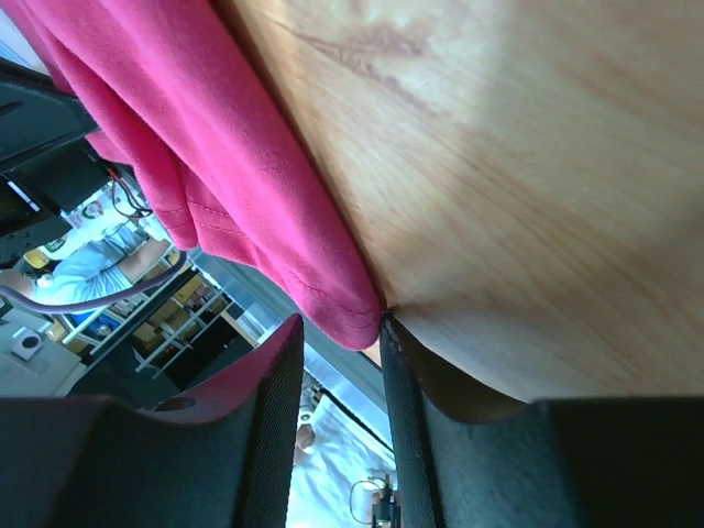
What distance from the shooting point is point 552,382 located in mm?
92

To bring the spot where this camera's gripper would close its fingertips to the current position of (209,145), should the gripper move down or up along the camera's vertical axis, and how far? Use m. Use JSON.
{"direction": "up", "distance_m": 0.050}

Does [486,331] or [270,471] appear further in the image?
[486,331]

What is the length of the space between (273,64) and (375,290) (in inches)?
3.04

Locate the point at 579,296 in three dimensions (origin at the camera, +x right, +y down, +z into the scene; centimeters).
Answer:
(3.5, 0.5, 6.3)

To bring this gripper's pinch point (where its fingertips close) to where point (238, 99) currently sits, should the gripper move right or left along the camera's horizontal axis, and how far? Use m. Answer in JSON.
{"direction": "left", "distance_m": 0.020}

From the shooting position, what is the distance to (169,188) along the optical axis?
0.162 m

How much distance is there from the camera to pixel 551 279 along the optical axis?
0.065m

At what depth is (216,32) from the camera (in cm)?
7.6

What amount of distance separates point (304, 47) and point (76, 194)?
39.2 cm

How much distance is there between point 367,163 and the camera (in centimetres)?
7.9

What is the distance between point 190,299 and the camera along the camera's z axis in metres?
4.194

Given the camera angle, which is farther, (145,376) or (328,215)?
(145,376)

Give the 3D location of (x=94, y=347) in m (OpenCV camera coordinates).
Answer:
(-2.267, 0.761, 3.779)

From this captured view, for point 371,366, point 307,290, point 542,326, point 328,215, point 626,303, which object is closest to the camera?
point 626,303

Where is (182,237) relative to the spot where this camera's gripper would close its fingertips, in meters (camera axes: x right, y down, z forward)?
(-0.067, -0.031, 0.027)

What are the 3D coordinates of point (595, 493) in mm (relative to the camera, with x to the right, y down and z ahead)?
(17, 16, 29)

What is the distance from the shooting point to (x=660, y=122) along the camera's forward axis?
0.121 ft

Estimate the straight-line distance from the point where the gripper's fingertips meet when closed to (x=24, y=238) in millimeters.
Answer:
338

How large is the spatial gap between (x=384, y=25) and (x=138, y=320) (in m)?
4.405

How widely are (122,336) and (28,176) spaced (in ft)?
13.220

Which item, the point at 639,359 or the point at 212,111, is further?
the point at 212,111

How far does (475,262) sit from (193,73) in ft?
0.209

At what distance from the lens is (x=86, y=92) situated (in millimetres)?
138

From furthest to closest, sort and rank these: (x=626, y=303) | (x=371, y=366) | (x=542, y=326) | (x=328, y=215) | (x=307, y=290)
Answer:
1. (x=371, y=366)
2. (x=307, y=290)
3. (x=328, y=215)
4. (x=542, y=326)
5. (x=626, y=303)

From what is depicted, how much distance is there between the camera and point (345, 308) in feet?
0.426
